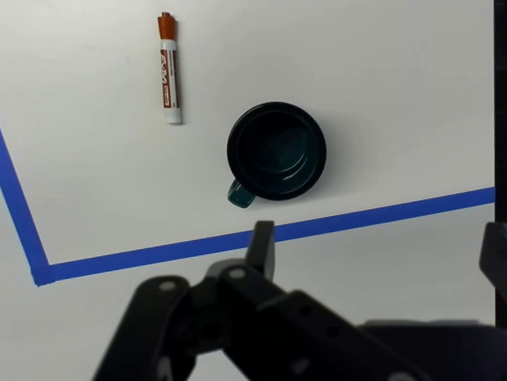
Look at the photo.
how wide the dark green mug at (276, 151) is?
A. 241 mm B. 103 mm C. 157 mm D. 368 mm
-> B.
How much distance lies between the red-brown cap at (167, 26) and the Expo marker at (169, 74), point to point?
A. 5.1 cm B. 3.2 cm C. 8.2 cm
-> A.
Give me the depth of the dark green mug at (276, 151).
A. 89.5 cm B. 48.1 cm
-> B.
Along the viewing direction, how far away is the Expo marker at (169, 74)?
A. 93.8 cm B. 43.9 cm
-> B.
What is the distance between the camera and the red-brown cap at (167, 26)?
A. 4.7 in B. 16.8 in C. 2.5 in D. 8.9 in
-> B.
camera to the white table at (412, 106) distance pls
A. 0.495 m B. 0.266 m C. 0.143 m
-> A.
